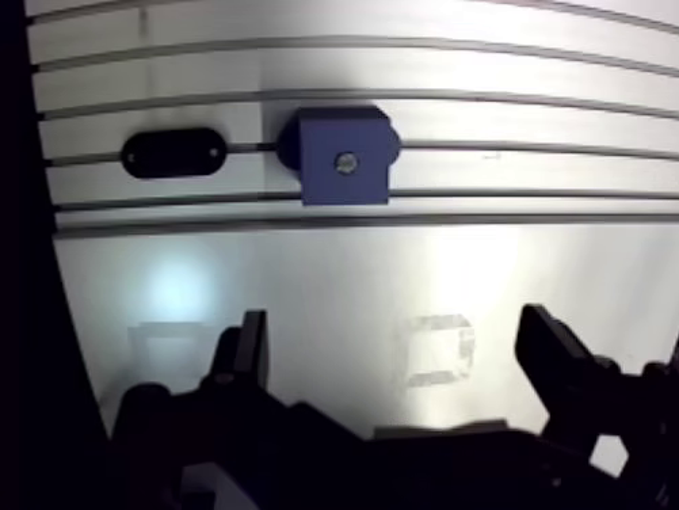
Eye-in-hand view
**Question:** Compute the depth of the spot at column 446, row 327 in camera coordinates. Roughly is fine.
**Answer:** 58 cm

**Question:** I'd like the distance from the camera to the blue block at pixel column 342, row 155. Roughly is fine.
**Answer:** 43 cm

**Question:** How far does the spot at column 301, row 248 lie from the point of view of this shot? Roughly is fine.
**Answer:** 52 cm

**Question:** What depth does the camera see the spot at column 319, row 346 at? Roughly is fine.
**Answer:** 57 cm

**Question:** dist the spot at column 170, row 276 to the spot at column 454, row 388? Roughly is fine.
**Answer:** 36 cm

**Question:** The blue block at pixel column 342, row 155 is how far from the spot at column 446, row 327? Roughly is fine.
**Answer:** 26 cm

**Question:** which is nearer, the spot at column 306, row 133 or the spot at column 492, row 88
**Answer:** the spot at column 306, row 133

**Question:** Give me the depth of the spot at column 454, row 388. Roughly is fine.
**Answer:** 62 cm

